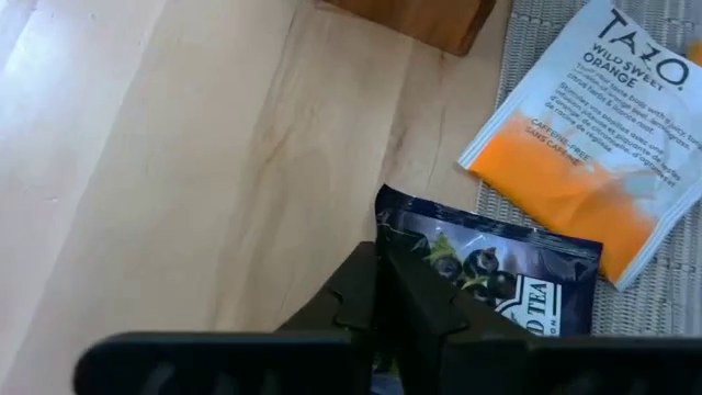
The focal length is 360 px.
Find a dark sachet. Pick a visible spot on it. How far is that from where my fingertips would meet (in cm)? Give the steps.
Where the fingertips would meet: at (386, 262), depth ≈ 11.0 cm
Dark sachet: at (464, 248), depth ≈ 7.9 cm
Ahead = object depth - fingertip depth = 7.9 - 11.0 = -3.1 cm
Right of the fingertips ≈ 1.5 cm
Down from the fingertips ≈ -0.8 cm
Straight-line distance = √(ahead² + right² + down²) = √((-3.1)² + 1.5² + (-0.8)²) = 3.5 cm
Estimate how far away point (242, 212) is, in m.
0.078
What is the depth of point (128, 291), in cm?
7.6
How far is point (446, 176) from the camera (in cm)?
8.0
